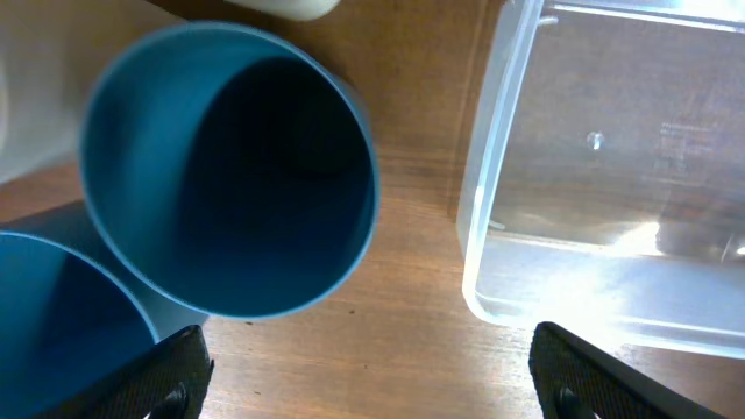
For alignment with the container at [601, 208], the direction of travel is right.
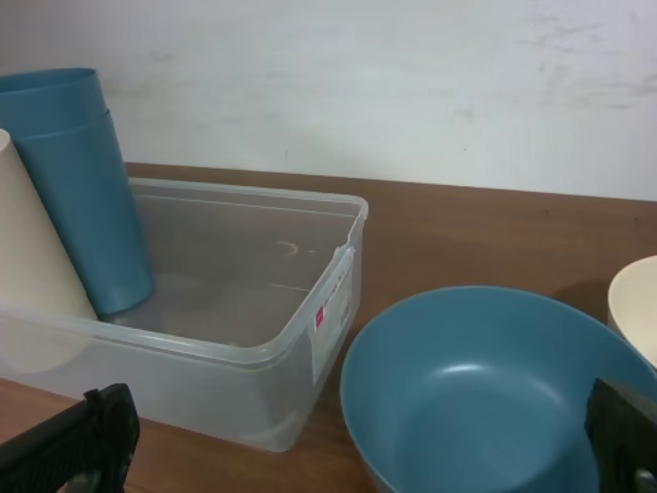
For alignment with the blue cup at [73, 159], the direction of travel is left.
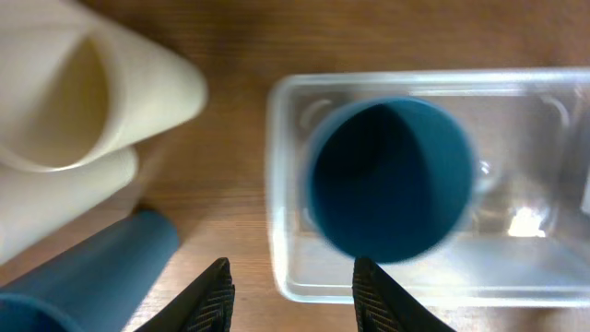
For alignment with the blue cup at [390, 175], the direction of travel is right.
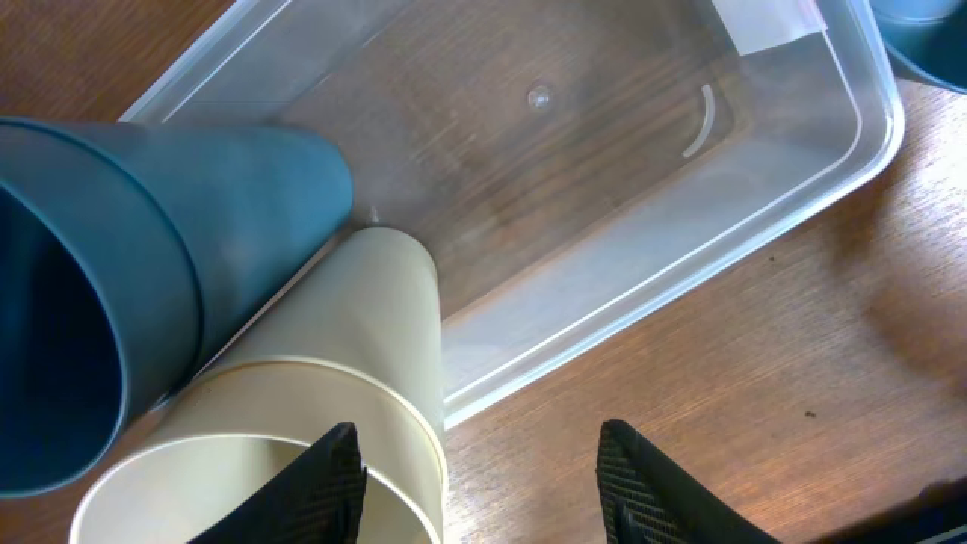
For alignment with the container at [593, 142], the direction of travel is right.
